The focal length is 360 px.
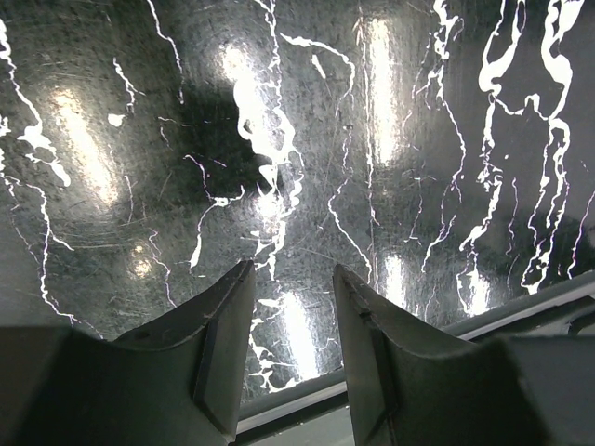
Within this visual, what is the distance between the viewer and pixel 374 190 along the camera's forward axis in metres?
0.202

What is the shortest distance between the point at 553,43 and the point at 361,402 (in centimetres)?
21.8

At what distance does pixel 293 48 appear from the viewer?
0.158m

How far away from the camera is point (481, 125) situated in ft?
0.672

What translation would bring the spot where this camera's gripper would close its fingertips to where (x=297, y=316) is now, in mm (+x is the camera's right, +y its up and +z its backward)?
(1, -37, -77)

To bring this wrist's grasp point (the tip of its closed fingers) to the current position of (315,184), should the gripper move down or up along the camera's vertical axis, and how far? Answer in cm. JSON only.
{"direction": "up", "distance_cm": 4.1}

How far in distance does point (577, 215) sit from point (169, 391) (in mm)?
311

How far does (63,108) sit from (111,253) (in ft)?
0.221

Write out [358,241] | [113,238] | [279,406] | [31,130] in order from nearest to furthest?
[31,130], [113,238], [358,241], [279,406]

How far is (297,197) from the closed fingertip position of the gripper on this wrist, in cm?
5.4

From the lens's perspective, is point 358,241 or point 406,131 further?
point 358,241

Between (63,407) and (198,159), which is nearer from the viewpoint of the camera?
(63,407)

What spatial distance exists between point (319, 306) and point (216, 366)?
0.155 metres

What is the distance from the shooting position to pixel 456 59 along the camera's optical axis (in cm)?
18.3

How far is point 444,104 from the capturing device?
0.630 feet

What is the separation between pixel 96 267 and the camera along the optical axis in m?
0.174

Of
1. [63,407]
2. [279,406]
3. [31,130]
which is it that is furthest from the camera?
[279,406]

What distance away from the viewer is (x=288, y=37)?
155 mm

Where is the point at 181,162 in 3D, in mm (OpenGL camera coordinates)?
(-53, 29, -165)

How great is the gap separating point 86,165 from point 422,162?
168 millimetres

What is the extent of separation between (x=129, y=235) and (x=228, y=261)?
0.050 meters

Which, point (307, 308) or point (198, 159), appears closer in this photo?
point (198, 159)

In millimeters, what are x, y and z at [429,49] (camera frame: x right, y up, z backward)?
(64, 87, -176)

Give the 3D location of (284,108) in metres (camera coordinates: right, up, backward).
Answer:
(-0.007, 0.055, -0.168)

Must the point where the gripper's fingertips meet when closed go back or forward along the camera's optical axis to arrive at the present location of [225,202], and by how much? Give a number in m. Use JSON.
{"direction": "forward", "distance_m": 0.030}

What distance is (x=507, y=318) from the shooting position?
0.977ft

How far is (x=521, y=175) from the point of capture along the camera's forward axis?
9.07 inches
